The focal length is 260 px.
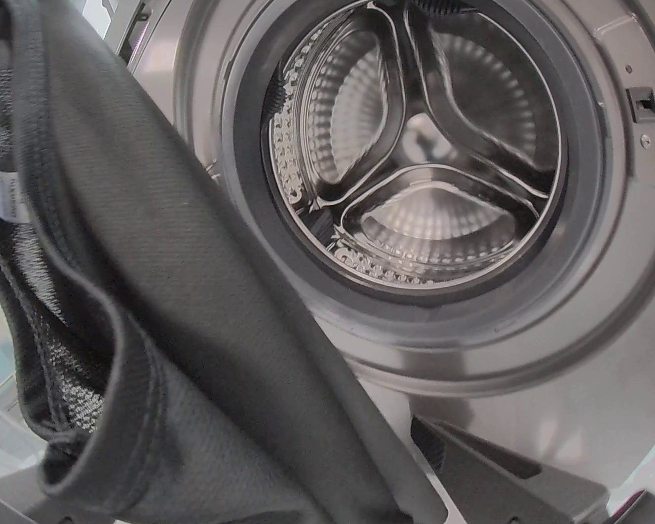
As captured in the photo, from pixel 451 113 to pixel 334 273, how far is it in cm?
31.4

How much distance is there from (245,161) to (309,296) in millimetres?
166

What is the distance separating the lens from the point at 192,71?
210 millimetres

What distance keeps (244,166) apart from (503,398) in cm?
35.4

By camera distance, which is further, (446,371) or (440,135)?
(440,135)

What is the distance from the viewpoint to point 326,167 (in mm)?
530

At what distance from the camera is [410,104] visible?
38.4 cm

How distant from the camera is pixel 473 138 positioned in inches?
14.50

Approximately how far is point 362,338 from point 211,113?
0.29 m

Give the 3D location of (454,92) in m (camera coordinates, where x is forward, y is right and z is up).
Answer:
(0.353, 0.207, 0.268)

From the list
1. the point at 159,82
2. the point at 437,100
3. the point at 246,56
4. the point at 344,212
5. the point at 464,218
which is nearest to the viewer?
the point at 246,56

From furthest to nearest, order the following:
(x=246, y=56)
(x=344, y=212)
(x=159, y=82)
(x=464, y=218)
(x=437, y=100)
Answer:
(x=344, y=212)
(x=464, y=218)
(x=437, y=100)
(x=159, y=82)
(x=246, y=56)

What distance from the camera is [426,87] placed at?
14.17 inches

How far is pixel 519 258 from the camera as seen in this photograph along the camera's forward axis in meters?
0.22

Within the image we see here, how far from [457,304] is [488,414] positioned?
0.12 m

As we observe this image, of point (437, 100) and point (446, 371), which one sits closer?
point (446, 371)

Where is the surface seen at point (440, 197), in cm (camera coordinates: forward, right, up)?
(44.8, 20.3, 11.7)

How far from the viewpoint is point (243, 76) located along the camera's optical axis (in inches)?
7.56

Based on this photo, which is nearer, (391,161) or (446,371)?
(446,371)

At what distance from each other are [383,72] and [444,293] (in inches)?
14.73

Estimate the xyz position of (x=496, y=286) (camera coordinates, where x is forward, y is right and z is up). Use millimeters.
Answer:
(223, 160, -20)

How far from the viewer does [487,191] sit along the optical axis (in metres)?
0.40

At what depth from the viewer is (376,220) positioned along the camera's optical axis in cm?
53.4
